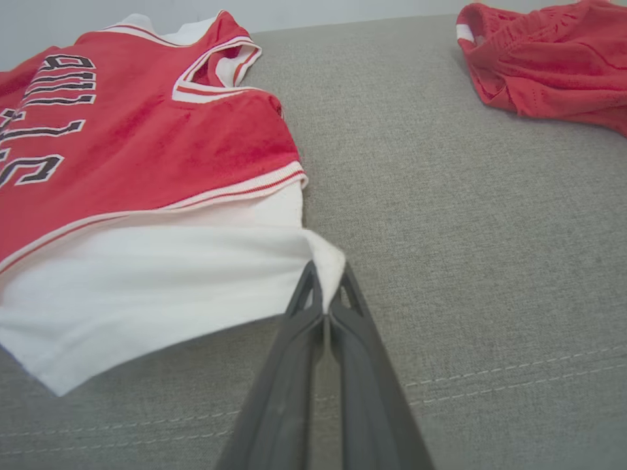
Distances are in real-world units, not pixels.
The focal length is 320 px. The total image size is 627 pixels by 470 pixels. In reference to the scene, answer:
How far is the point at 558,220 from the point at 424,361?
0.348ft

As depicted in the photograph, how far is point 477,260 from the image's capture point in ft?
0.479

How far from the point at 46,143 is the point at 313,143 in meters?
0.169

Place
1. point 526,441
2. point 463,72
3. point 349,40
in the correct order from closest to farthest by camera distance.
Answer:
point 526,441
point 463,72
point 349,40

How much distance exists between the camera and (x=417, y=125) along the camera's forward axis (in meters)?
0.215

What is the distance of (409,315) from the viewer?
13.2 centimetres

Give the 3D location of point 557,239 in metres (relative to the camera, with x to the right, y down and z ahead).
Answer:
(0.120, 0.002, 0.148)

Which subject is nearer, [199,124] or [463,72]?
[199,124]

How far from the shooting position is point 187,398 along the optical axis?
13.3 cm

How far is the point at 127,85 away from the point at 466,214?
0.271 m

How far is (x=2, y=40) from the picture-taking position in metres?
0.601

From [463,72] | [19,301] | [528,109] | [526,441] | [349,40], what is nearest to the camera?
[526,441]

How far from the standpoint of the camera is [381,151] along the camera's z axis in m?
0.201

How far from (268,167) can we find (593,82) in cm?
21.2

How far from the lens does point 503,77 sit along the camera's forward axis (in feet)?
0.728

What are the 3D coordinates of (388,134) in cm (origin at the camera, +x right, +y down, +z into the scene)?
(5.0, -6.6, 21.2)

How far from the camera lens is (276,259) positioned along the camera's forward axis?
14.1 cm

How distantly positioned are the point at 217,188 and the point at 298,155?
0.054 meters

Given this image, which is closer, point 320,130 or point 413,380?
point 413,380

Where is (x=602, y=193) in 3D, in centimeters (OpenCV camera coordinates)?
(15.9, -2.4, 16.4)

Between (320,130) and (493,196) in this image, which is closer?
(493,196)

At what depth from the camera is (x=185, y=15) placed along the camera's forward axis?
1.952 ft

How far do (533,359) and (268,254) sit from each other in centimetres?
11.9
